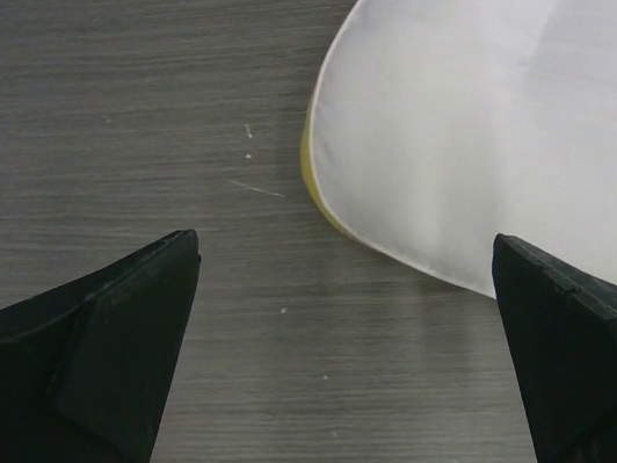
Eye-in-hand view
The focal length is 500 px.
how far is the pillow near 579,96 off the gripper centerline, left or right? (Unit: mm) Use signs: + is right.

+107

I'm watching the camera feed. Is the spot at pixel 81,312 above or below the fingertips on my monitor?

below

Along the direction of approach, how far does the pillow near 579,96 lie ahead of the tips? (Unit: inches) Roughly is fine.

4

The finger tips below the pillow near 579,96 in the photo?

yes

